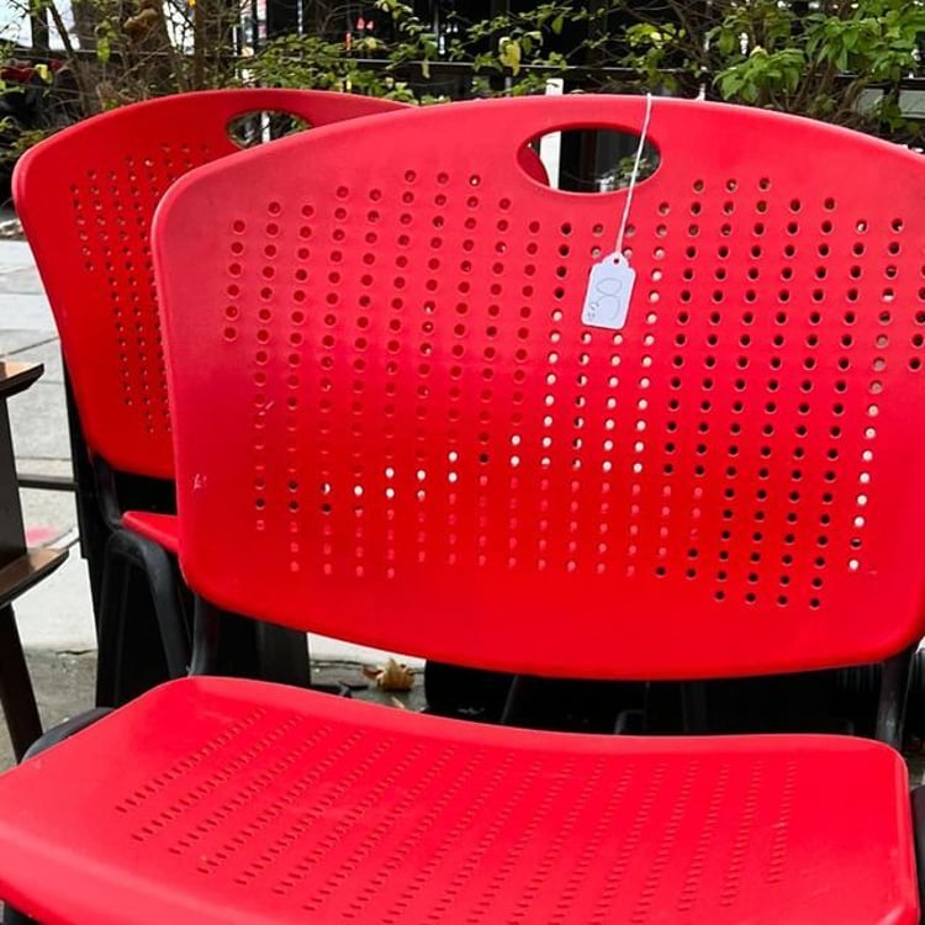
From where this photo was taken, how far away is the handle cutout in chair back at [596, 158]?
Approximately 1177 mm
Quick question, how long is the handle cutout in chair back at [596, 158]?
Approximately 83 mm
